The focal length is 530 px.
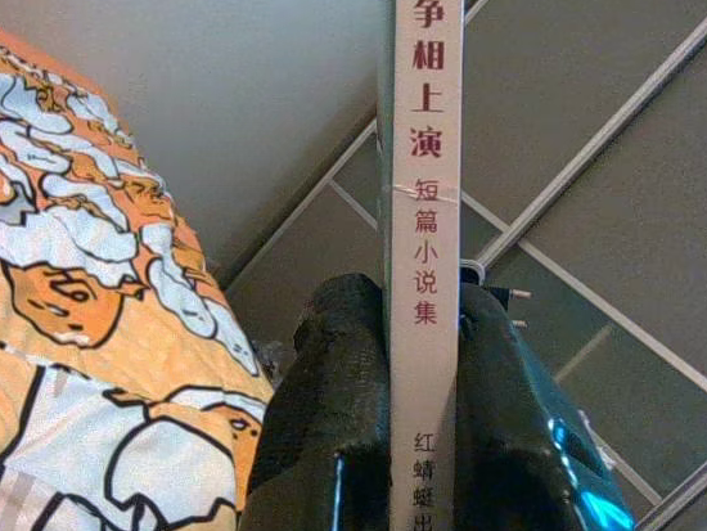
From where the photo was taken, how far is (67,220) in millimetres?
663

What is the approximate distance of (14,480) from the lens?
0.329 m

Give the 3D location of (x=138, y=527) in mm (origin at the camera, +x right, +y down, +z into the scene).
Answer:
(-150, 183, 366)

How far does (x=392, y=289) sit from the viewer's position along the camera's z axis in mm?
68

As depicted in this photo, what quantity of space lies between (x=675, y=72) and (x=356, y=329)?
5.213 ft

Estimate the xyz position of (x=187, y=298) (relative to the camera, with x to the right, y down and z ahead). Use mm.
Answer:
(-230, 47, 727)

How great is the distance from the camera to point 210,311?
75.4 cm

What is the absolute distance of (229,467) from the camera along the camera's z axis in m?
0.480

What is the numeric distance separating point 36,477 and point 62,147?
0.660 metres

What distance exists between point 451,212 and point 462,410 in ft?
0.084

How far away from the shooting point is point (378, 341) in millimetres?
71

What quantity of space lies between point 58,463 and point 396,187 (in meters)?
0.385

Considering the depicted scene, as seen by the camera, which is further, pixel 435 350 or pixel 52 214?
pixel 52 214

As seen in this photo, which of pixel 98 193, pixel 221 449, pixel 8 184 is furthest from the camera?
pixel 98 193

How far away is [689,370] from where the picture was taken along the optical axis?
1.125 metres

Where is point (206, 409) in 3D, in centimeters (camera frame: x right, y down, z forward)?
(-15.3, 15.1, 54.8)

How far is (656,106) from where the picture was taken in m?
1.322

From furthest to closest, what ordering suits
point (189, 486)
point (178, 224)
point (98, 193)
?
point (178, 224)
point (98, 193)
point (189, 486)

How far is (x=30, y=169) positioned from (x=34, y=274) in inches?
9.90

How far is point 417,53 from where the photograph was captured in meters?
0.069

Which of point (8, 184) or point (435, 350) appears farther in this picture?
point (8, 184)

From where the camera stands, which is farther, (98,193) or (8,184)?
(98,193)

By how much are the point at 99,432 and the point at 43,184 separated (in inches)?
17.33
